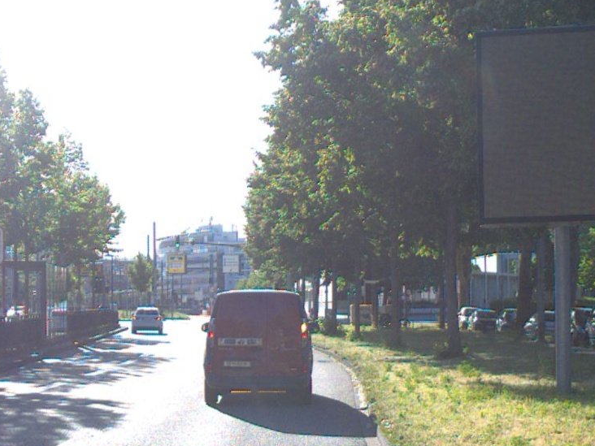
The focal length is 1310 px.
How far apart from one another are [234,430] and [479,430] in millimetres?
3696

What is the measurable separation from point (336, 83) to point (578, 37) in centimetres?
1466

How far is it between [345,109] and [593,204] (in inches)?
613

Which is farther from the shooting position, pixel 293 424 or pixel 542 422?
pixel 293 424

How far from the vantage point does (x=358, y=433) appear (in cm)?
1699

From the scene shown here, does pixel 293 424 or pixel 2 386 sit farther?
pixel 2 386

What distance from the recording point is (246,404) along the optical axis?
69.7 ft

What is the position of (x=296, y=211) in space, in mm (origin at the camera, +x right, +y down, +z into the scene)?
(-47, -426, 53197)

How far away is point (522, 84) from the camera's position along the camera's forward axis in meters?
19.4

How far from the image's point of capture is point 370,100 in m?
33.2

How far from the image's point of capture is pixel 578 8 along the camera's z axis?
2155cm

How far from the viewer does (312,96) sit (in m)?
33.1

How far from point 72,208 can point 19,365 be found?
490 inches

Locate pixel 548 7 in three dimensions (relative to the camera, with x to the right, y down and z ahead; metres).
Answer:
(4.25, -3.47, 22.72)

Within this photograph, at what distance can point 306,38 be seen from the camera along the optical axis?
34.2 meters

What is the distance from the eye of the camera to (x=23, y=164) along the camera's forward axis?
35049 mm

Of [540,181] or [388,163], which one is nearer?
[540,181]

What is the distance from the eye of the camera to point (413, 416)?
16731mm

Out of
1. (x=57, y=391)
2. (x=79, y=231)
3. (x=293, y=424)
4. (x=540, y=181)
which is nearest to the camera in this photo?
(x=293, y=424)

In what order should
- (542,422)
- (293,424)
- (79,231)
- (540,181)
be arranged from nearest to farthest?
1. (542,422)
2. (293,424)
3. (540,181)
4. (79,231)

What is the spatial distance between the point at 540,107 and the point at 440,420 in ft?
17.5

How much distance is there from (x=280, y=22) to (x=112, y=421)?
18.1 meters

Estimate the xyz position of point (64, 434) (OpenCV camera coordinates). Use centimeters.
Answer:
(-291, 252, 1621)
